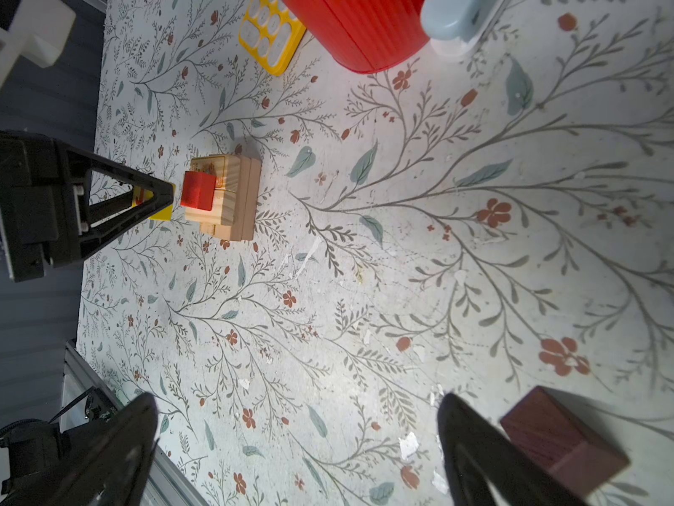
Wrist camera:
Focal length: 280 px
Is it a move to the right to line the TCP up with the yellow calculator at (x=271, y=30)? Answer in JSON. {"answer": false}
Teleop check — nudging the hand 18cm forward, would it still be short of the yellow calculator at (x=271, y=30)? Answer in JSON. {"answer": true}
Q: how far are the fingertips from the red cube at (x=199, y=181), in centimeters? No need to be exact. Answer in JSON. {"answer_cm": 20}
